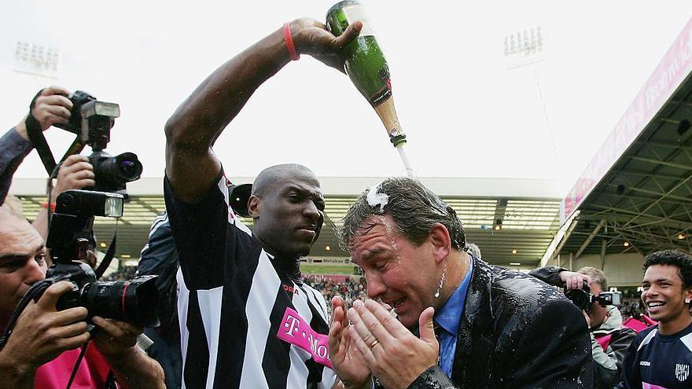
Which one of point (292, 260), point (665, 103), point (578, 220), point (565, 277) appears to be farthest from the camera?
point (578, 220)

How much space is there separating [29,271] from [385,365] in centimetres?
141

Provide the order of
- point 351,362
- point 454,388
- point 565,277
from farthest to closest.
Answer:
point 565,277, point 351,362, point 454,388

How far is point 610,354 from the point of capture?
16.2 ft

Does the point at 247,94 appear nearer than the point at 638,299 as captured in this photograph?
Yes

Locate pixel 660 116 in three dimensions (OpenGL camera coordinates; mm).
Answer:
(6160, 1526, -11281)

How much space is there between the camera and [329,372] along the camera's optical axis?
2.39 m

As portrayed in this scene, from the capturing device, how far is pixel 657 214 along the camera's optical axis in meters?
19.7

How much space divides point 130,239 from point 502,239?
62.1 feet

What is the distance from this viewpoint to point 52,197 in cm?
220

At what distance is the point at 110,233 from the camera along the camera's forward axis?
2731 cm

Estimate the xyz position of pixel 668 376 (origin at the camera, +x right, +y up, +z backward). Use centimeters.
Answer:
(223, -126, -399)

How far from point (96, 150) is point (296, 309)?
40.0 inches

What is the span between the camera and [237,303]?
2.05 m

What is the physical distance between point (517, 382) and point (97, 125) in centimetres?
176

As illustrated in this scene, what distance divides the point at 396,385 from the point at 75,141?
1590 mm

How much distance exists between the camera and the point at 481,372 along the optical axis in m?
1.75

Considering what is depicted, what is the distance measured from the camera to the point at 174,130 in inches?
67.0

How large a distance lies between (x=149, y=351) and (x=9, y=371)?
1498 mm

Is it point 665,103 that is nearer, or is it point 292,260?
point 292,260

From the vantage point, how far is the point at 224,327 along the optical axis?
2.03m

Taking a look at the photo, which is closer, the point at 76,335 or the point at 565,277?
the point at 76,335

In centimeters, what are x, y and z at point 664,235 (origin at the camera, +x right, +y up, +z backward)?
(1196, -154, -2162)
